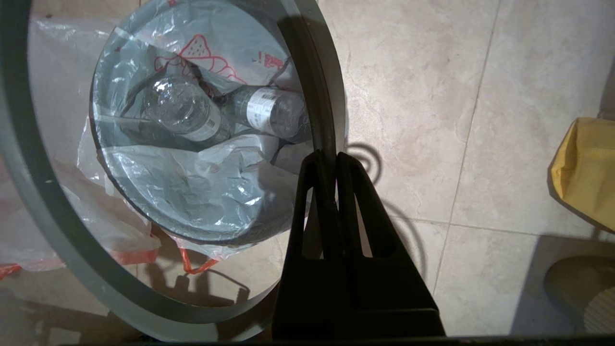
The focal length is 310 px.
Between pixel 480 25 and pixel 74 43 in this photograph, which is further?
pixel 480 25

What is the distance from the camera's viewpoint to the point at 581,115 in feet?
1.784

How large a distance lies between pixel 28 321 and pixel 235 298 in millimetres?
460

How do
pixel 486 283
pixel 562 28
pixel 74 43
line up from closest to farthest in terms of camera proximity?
pixel 74 43
pixel 562 28
pixel 486 283

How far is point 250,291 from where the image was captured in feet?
2.110

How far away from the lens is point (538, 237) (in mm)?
597

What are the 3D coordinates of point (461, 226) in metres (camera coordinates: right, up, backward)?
(0.296, -0.102, -0.598)

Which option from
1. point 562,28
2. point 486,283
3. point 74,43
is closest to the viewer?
point 74,43

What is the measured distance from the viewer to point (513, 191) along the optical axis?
0.580m

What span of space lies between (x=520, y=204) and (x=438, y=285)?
0.221 metres

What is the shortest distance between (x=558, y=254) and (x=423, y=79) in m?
0.441

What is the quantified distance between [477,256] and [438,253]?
7.7 cm

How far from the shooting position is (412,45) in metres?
0.529

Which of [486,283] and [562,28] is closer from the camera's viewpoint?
[562,28]

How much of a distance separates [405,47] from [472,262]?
43.2 centimetres

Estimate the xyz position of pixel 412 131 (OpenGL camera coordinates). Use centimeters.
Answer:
(18.9, 7.8, -56.2)

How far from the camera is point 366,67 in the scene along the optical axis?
0.541 m

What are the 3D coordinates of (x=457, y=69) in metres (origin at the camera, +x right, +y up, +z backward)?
(0.259, 0.181, -0.535)

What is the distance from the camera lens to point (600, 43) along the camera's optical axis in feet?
1.693

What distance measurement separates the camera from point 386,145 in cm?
57.0

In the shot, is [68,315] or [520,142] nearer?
[520,142]

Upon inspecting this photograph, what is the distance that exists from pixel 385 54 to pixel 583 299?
54.5 cm

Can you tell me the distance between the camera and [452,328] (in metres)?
0.644
